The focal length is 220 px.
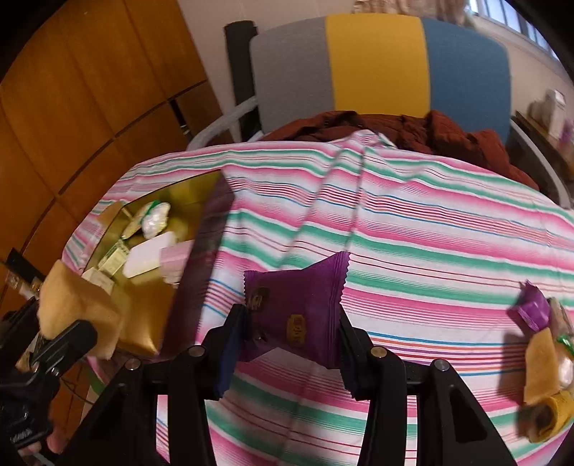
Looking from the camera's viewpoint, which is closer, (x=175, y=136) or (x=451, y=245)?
(x=451, y=245)

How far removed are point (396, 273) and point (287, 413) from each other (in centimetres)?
16.4

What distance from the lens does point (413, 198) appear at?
25.3 centimetres

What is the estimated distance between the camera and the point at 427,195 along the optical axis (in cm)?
25.1

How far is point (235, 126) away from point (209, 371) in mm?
1608

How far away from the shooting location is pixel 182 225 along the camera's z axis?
1.083 feet

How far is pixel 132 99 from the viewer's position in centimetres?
68.1

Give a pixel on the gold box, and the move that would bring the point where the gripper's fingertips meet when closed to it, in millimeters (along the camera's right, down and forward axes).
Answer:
[144,337], offset (-179, 72, 92)

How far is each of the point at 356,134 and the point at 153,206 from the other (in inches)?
15.93

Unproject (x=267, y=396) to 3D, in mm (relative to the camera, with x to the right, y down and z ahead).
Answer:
(-15, 122, 157)

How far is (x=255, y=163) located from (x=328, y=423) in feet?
1.309

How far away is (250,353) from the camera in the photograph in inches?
4.26

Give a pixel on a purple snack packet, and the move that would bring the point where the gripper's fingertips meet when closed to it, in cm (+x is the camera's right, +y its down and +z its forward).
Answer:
[298, 305], offset (0.5, -1.1, -2.9)

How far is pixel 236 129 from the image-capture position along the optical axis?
132.0 centimetres

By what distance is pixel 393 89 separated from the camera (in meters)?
0.562

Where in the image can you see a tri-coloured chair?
(380,68)

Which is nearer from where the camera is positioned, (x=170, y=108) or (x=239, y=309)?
(x=239, y=309)

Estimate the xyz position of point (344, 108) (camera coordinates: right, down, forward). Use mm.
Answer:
(226, -556, 707)

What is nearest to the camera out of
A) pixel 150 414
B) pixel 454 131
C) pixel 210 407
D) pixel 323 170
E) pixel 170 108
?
pixel 150 414

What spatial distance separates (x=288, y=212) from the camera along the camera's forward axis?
0.943ft
